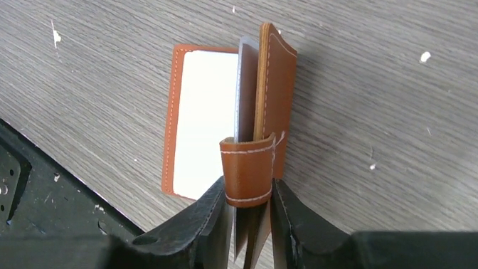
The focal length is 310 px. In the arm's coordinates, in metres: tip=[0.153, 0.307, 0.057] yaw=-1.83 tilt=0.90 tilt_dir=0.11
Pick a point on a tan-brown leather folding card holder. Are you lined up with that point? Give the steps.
Tan-brown leather folding card holder: pixel (247, 156)
Where the gripper would land if it went straight down: (280, 174)
Offset right in the image ≈ 0.013 m (as if seen from straight overhead; perspective puts the point's pixel left of the landing spot)
Offset up in the image ≈ 0.017 m
Image right, in the arm's axes = (cos(yaw), sin(yaw)) = (cos(-1.83), sin(-1.83)) = (-0.256, -0.967)
Image up, in the arm's axes = (-sin(yaw), cos(yaw)) = (0.967, -0.256)
Move = offset right × image right + offset up × image up = 0.013 × (-0.256, -0.967) + 0.017 × (0.967, -0.256) = (0.013, -0.017) m
New position = tip + move = (0.153, 0.307) + (0.013, -0.017) = (0.166, 0.290) m
Distance to move = √(0.013² + (-0.017)²) = 0.021 m
Lined up (within 0.02 m)? 0.021 ≥ 0.02, so no
